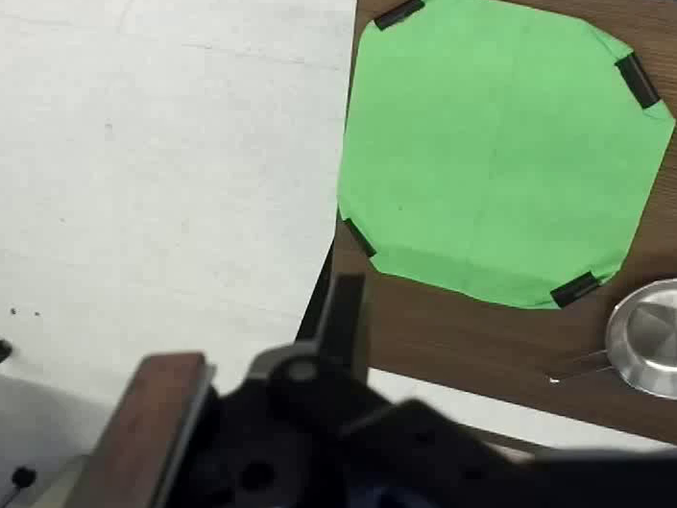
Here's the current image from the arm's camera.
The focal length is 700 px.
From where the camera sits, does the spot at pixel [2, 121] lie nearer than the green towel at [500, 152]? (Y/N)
N.
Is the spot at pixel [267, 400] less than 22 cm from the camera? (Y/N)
Y.
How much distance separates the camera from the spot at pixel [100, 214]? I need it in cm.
Estimated at 179.9 cm.
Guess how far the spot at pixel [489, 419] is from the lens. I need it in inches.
56.4 in.
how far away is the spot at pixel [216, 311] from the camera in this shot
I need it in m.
Estimated at 1.805 m.
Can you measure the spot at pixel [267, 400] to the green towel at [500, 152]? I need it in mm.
About 563 mm apart.
